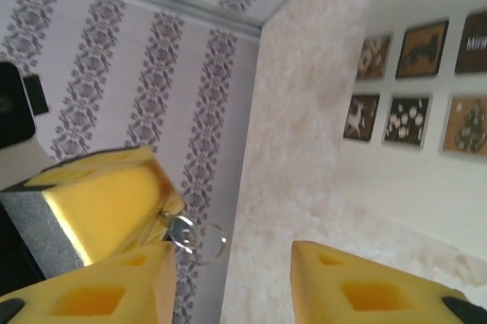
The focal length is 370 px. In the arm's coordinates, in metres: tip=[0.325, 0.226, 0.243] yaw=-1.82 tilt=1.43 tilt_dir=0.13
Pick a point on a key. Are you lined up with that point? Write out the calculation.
Key: at (182, 231)
Spot straight below the gripper: right of the picture
Gap right in the picture ≈ -0.041 m
Gap up in the picture ≈ 0.025 m
Picture right, in the arm's axes = (cos(yaw), sin(yaw)) = (cos(-1.82), sin(-1.82)) = (-0.247, -0.969)
Picture up, in the arm's axes = (-sin(yaw), cos(yaw)) = (0.969, -0.247)
Move = gap right × picture right + gap up × picture up = -0.041 × (-0.247, -0.969) + 0.025 × (0.969, -0.247) = (0.034, 0.034) m
Target = tip + move = (0.325, 0.226) + (0.034, 0.034) = (0.359, 0.260) m
Distance to move = √(0.034² + 0.034²) = 0.048 m
Lined up (within 0.02 m)? 0.048 ≥ 0.02, so no
